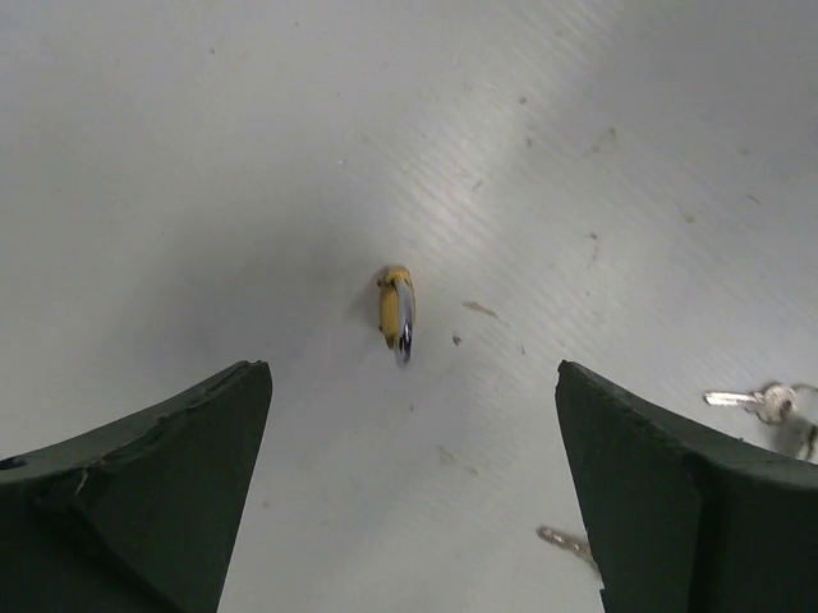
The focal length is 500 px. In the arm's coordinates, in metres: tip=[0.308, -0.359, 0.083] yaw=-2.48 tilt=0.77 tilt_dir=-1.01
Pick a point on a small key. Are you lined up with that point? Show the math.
Small key: pixel (773, 402)
Where the gripper would land, going straight down: (400, 344)
Offset right in the image ~ 0.174 m
Offset up in the image ~ -0.032 m
Image right, in the arm's axes = (cos(yaw), sin(yaw)) = (cos(-2.48), sin(-2.48)) = (-0.789, -0.614)
Image up, in the arm's axes = (-sin(yaw), cos(yaw)) = (0.614, -0.789)
Move = offset right * image right + offset up * image up = 0.174 * (-0.789, -0.614) + (-0.032) * (0.614, -0.789) = (-0.157, -0.082) m
Goal = tip + move = (0.308, -0.359) + (-0.157, -0.082) = (0.151, -0.441) m
Length of the move = sqrt((-0.157)**2 + (-0.082)**2) = 0.177 m
Lined up (within 0.02 m)? 0.177 >= 0.02, so no
